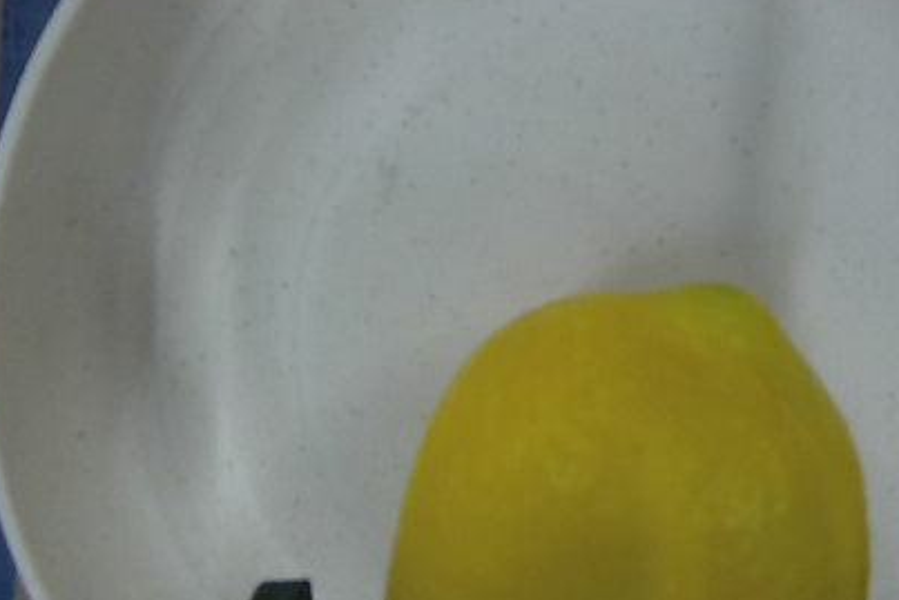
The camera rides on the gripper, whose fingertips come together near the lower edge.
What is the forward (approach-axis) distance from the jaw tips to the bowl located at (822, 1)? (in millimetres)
About 6 mm.
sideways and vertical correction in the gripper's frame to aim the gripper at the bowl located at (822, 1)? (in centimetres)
Right by 3.0 cm / up by 9.1 cm.
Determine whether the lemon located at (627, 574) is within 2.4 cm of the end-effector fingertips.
Nope.
